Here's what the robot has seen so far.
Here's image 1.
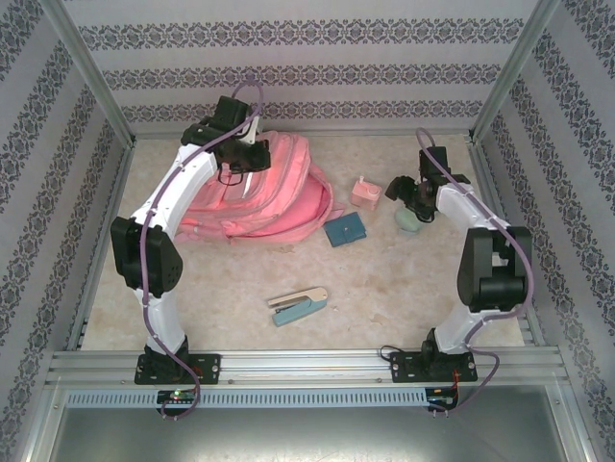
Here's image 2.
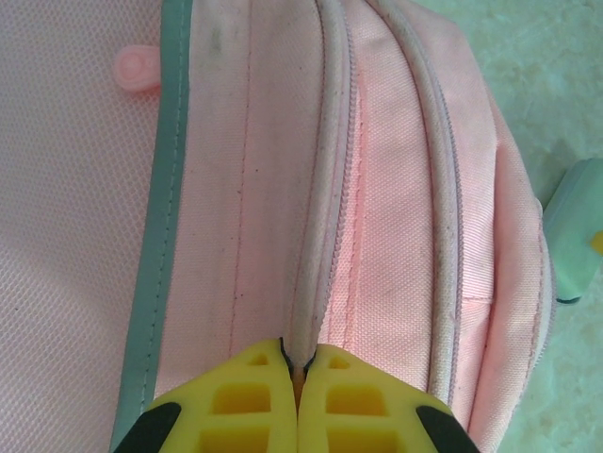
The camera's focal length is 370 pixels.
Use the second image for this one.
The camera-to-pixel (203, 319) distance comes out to 0.116 m.
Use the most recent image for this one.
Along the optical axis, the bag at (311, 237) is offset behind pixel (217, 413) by 0.022 m.
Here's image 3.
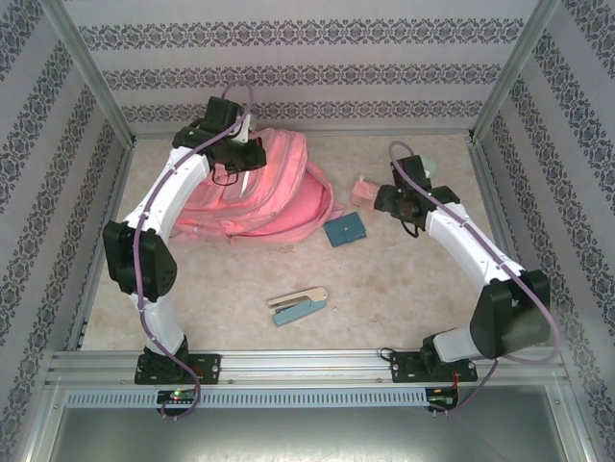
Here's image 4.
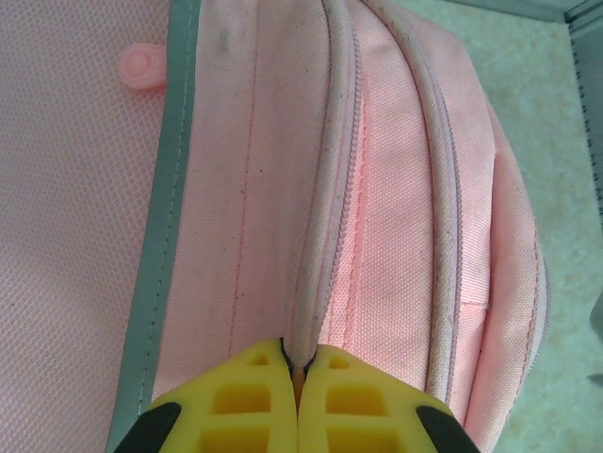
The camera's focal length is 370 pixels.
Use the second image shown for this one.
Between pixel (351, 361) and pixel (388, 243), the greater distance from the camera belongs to pixel (388, 243).
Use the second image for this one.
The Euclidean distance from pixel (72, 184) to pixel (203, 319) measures 0.067 m.
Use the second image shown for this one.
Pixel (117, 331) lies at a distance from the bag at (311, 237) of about 0.080 m.
